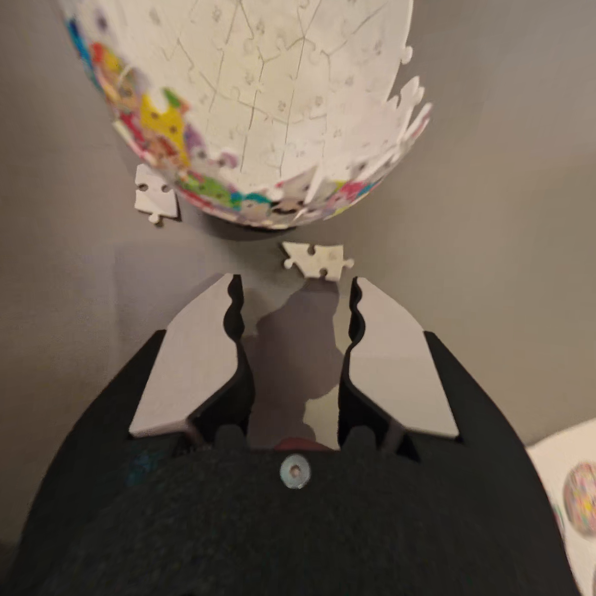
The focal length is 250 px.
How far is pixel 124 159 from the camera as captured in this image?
15.5 centimetres

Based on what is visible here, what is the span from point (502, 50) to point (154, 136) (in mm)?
296

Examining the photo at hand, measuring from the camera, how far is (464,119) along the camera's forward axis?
0.195m

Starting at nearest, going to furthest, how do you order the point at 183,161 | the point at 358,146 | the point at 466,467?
the point at 466,467 < the point at 183,161 < the point at 358,146

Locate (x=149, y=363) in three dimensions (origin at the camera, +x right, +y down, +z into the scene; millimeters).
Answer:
(-45, 20, 76)

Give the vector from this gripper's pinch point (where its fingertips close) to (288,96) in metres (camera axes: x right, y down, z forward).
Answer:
(-0.005, -0.115, 0.012)

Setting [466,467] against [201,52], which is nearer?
[466,467]

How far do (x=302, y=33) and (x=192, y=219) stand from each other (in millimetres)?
119

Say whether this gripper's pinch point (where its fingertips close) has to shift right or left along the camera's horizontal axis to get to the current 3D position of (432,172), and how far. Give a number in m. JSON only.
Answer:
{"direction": "right", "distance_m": 0.100}

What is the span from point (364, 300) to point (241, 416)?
64 mm

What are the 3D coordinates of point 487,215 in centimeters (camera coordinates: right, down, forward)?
(14.2, -6.2, 18.8)

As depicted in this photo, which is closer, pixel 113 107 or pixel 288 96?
pixel 113 107

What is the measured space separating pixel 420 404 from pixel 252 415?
0.110 meters

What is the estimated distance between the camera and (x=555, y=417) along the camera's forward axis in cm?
17.5

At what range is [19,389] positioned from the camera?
134mm

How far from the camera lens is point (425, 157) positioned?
0.186m

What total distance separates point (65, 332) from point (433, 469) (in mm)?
183

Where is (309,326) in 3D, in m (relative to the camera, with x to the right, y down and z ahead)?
(0.007, 0.018, 0.160)

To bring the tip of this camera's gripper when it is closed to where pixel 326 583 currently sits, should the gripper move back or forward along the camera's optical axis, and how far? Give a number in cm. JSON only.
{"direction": "back", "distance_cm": 10.6}

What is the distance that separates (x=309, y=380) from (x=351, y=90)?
0.171 meters

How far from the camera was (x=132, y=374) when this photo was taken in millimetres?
72

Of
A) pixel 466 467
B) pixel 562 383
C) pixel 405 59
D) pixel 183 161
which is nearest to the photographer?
pixel 466 467

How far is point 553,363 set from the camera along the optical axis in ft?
0.591

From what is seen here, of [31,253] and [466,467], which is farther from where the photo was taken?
[31,253]

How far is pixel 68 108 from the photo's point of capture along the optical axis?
0.506 feet

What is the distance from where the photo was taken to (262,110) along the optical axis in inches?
6.23

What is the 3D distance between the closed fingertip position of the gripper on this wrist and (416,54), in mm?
209
